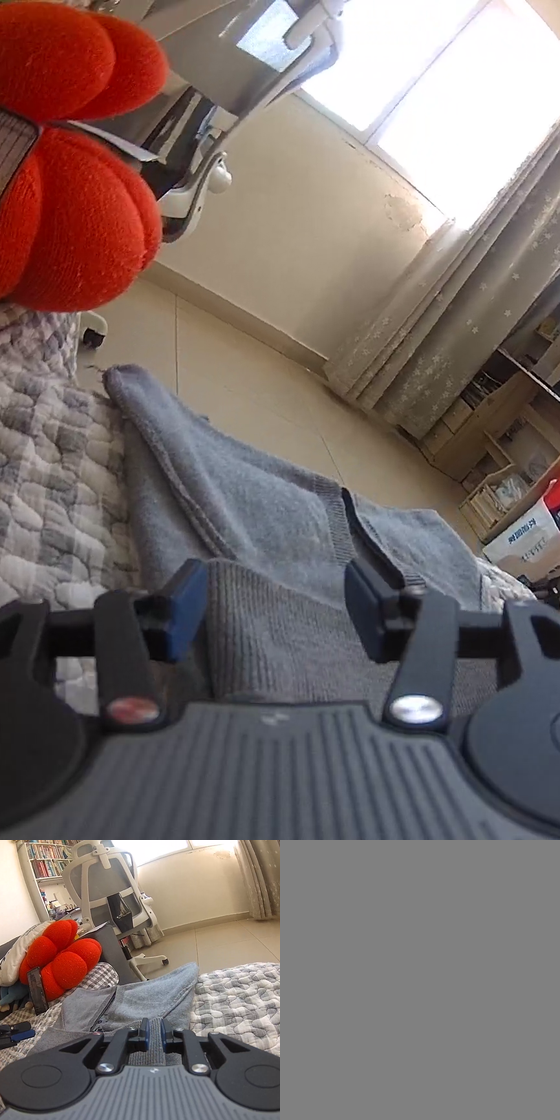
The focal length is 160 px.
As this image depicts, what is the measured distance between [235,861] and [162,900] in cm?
112.7

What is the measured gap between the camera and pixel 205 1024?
0.613ft

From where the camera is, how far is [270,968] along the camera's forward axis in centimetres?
20.8

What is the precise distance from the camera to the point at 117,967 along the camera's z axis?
828 mm

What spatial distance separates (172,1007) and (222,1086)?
0.176 meters

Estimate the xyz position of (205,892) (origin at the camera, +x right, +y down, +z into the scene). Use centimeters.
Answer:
(78.8, -110.6, 165.9)

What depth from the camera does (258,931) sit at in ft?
4.036

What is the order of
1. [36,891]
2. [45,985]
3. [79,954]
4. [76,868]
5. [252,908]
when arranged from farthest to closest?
[252,908]
[36,891]
[76,868]
[79,954]
[45,985]

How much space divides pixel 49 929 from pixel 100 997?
1.316 ft

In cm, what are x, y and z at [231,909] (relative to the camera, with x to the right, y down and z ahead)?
(114.0, -90.9, 164.9)

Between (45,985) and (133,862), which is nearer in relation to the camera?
(45,985)

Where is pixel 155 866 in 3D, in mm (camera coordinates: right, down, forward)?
(165, -1447, 1673)

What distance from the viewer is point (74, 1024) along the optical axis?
0.299 metres

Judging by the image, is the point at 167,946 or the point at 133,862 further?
the point at 167,946

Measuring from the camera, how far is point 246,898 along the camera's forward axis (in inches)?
58.60

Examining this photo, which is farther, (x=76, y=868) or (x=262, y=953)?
(x=262, y=953)

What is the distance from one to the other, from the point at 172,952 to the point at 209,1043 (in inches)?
59.68

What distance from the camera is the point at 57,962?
19.83 inches

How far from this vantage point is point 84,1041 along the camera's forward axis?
7.9 cm

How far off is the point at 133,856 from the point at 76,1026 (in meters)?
1.059

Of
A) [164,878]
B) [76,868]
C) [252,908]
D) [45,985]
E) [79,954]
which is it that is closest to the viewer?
[45,985]

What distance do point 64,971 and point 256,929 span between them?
1.705m

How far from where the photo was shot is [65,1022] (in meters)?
0.314
